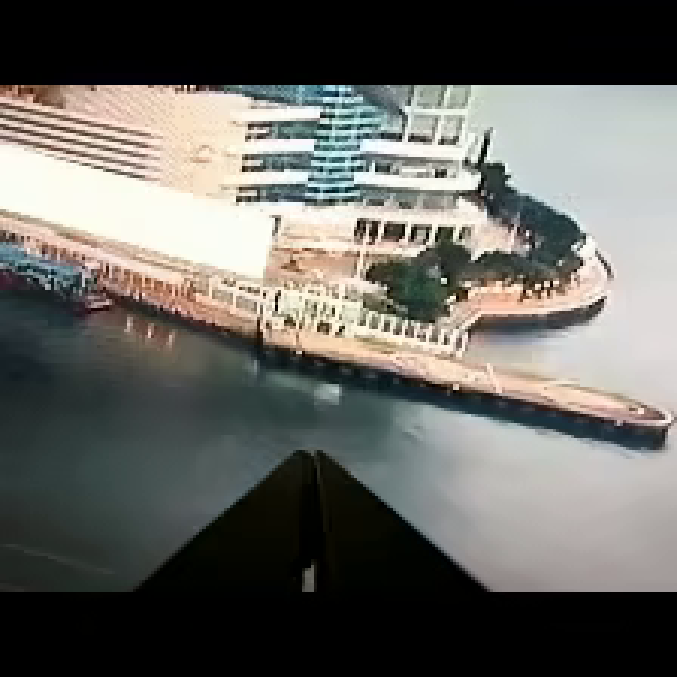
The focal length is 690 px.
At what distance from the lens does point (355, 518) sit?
0.125 m

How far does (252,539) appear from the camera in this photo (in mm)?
116

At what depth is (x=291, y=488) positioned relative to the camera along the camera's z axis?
0.140m

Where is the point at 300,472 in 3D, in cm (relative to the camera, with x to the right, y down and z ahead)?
(0.1, 2.1, 14.9)

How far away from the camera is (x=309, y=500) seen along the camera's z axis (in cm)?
14.3

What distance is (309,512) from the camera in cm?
14.6

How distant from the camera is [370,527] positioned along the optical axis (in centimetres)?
12.1

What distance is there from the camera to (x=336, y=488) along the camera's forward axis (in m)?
0.140

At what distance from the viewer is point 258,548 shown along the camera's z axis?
112mm

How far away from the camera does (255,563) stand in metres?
0.107

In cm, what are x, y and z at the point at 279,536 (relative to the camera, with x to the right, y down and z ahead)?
(-0.2, 2.7, 11.8)
